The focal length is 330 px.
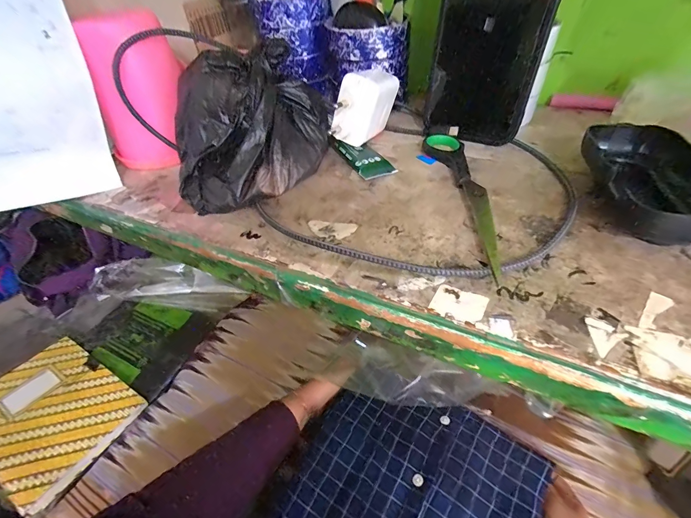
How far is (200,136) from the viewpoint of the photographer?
222mm

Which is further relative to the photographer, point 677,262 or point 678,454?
point 678,454

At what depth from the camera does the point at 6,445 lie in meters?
0.573

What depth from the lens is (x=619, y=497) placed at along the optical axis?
0.464 metres

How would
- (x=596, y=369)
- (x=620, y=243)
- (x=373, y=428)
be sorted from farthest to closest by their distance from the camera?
(x=373, y=428) > (x=620, y=243) > (x=596, y=369)

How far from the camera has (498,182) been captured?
8.95 inches

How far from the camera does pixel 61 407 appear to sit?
629 millimetres

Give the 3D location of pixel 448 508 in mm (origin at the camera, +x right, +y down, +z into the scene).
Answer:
(113, 275, 362)

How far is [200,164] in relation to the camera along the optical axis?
223mm

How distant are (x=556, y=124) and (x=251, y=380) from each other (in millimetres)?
598

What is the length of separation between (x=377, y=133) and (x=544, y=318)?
0.204m

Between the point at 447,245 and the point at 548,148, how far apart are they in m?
0.150

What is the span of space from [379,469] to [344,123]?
0.385 m

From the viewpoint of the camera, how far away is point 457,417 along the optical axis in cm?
42.1

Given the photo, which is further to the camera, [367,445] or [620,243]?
[367,445]

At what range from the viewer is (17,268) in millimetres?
845

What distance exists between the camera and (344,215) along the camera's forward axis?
212 mm

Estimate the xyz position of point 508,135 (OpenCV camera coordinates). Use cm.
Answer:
(12.9, -9.8, 26.0)

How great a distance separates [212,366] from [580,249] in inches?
26.46

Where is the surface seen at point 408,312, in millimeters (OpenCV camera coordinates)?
(30, 25, 155)

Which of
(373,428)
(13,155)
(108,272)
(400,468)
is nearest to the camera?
(13,155)

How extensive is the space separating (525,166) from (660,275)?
11.3cm

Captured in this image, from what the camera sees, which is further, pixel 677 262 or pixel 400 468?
pixel 400 468
